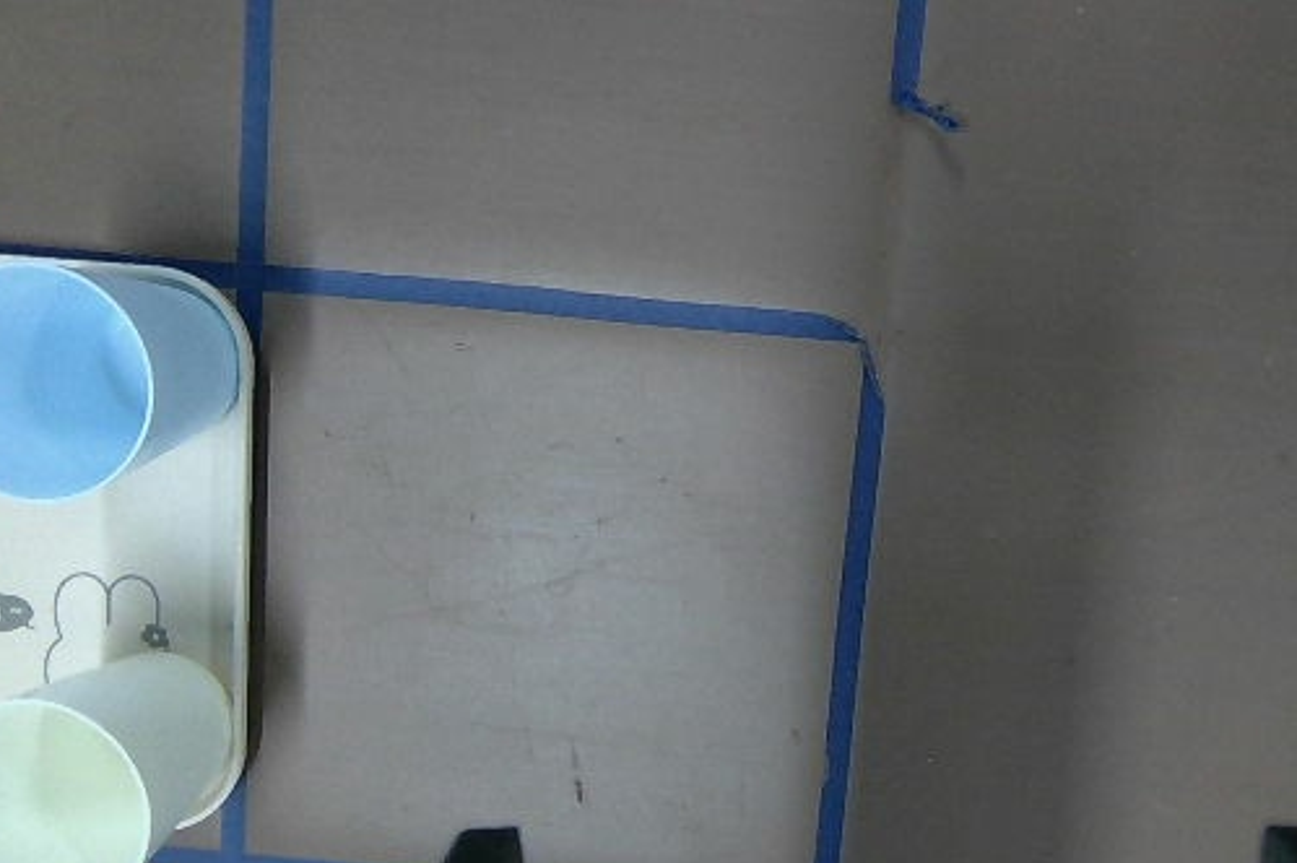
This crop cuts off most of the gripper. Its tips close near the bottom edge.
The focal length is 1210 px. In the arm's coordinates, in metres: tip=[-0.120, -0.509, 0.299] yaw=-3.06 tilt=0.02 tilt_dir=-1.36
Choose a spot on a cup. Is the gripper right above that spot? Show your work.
Cup: at (50, 822)
Going straight down, the gripper lands at: (851, 496)
Error right in the image ≈ -0.296 m
Error up in the image ≈ -0.109 m
Image right, in the arm's axes = (cos(yaw), sin(yaw)) = (cos(-3.06), sin(-3.06)) = (-0.997, -0.082)
Image up, in the arm's axes = (-sin(yaw), cos(yaw)) = (0.082, -0.997)
Move = error right × image right + error up × image up = -0.296 × (-0.997, -0.082) + (-0.109) × (0.082, -0.997) = (0.286, 0.133) m
Goal = tip + move = (-0.120, -0.509) + (0.286, 0.133) = (0.166, -0.376) m
Distance to move = √(0.286² + 0.133²) = 0.315 m
Lined up (within 0.02 m)? 0.315 ≥ 0.02, so no
